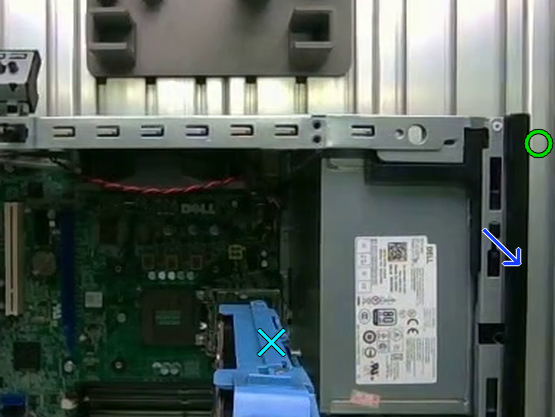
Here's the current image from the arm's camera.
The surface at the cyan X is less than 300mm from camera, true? Yes.
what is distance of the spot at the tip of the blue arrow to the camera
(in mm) Approximately 296mm.
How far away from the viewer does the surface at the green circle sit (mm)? Approximately 477mm.
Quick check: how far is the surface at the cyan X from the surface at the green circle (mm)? Approximately 374mm.
